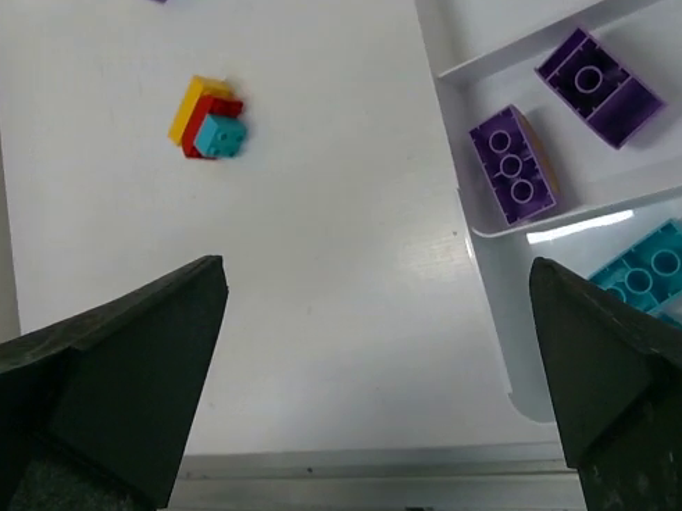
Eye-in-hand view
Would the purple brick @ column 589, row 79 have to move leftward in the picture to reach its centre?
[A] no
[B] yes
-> [B]
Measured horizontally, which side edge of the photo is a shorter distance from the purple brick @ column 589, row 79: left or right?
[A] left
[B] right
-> [B]
